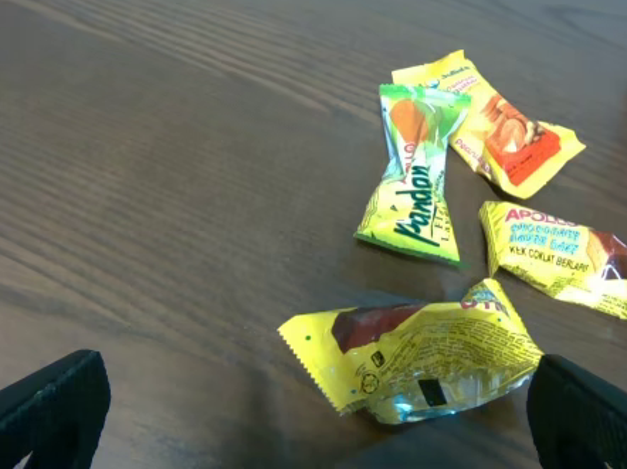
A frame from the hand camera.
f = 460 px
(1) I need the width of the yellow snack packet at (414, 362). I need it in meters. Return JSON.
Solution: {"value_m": 0.046}
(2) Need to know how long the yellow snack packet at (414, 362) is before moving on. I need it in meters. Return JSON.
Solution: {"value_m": 0.092}
